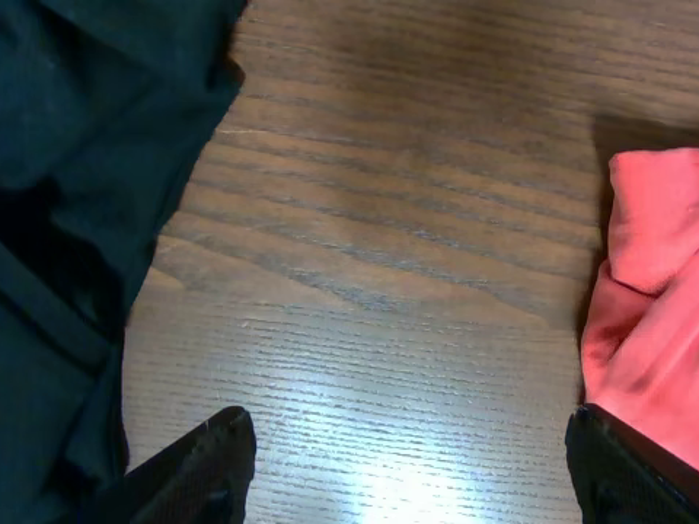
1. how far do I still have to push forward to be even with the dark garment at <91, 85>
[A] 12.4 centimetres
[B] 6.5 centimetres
[A]
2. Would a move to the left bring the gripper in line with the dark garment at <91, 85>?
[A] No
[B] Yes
[B]
